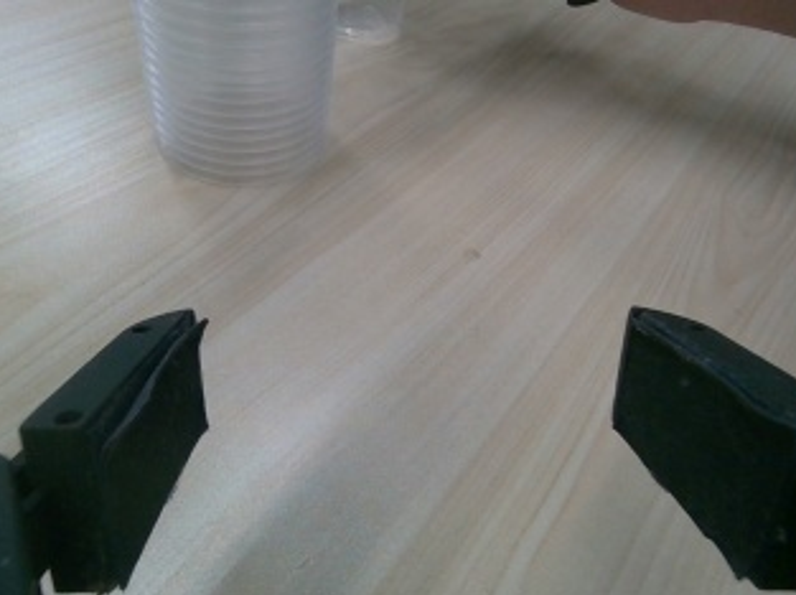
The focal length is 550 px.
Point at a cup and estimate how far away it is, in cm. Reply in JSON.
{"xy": [237, 54], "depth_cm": 17.1}
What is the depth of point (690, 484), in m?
0.080
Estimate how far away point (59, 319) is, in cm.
16.6
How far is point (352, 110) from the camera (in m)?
0.253
